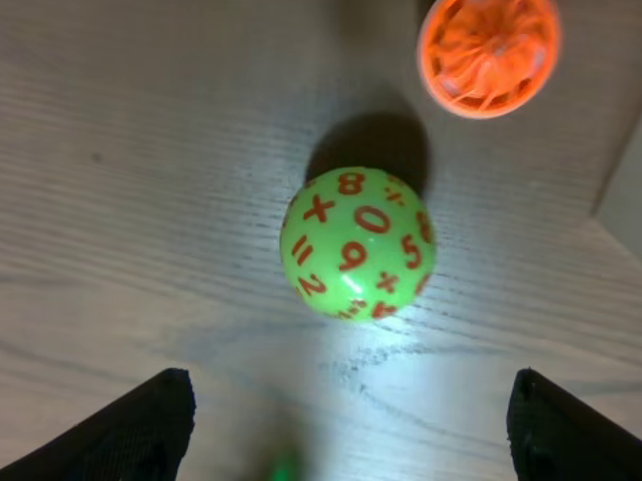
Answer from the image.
- What width must the gripper clear to close on the green number ball?
- approx. 6.1 cm
- The green number ball located at column 359, row 236 is how far from the orange disc located at column 490, row 40?
- approx. 8.6 cm
